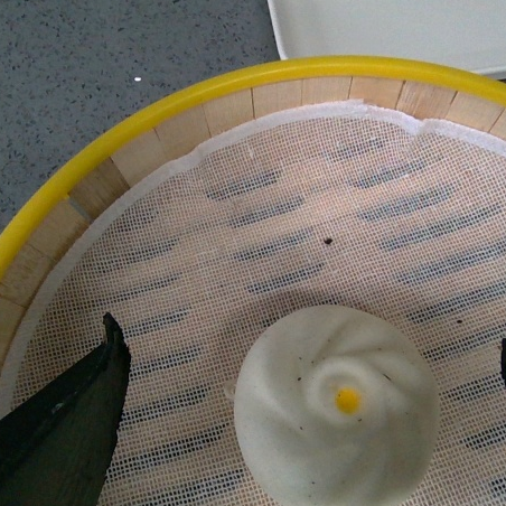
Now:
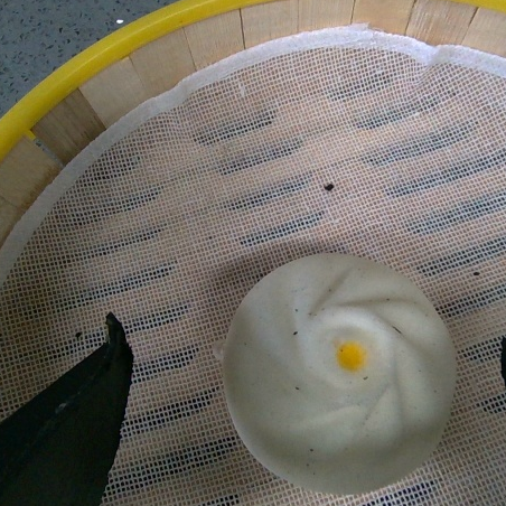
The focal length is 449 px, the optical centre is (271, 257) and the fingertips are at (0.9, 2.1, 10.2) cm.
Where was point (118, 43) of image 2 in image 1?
[146, 119]
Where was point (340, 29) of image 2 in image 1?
[339, 103]
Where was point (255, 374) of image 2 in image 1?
[264, 415]
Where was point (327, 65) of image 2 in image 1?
[327, 132]
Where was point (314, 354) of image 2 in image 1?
[315, 398]
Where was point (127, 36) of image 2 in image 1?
[153, 113]
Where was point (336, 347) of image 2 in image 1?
[335, 392]
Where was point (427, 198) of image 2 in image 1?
[415, 252]
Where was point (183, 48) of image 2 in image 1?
[200, 119]
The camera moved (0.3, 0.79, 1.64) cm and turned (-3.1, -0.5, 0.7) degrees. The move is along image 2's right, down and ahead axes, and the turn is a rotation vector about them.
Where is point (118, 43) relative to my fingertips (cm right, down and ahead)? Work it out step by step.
Match in image 1: (146, 119)
Lens distortion: small
Corrected for the turn = (146, 119) rotated by (3.1, 0.5, -0.7) degrees = (146, 94)
Shift in y = 94 - 43 = 51 px
Pixels from centre = 94 - 257 = -163 px
Depth = (focal length * move down - pixels from centre * move ahead) / shift = (449 * 0.79 - (-163) * 1.64) / 51 = (354.71 - (-267.32)) / 51 = 622.03 / 51 = 12.2 cm
Right of the camera = (x - centre x) * depth / focal length = (118 - 271) * 12.2 / 449 = -4.2 cm
Down from the camera = (y - centre y) * depth / focal length = (43 - 257) * 12.2 / 449 = -5.8 cm
From the fingertips = (right, down, depth) - fingertips = (-4.2, -5.8, 12.2) - (0.9, 2.1, 10.2) = (-5.1, -7.9, 2.0) cm
Between the fingers? no
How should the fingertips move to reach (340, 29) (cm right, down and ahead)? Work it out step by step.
Match in image 1: (339, 103)
Lens distortion: small
Corrected for the turn = (339, 103) rotated by (3.1, 0.5, -0.7) degrees = (342, 74)
Shift in y = 74 - 29 = 45 px
Pixels from centre = 74 - 257 = -183 px
Depth = (focal length * move down - pixels from centre * move ahead) / shift = (449 * 0.79 - (-183) * 1.64) / 45 = (354.71 - (-300.12)) / 45 = 654.83 / 45 = 14.6 cm
Right of the camera = (x - centre x) * depth / focal length = (340 - 271) * 14.6 / 449 = 2.2 cm
Down from the camera = (y - centre y) * depth / focal length = (29 - 257) * 14.6 / 449 = -7.4 cm
From the fingertips = (right, down, depth) - fingertips = (2.2, -7.4, 14.6) - (0.9, 2.1, 10.2) = (1.3, -9.5, 4.4) cm
Between the fingers? no
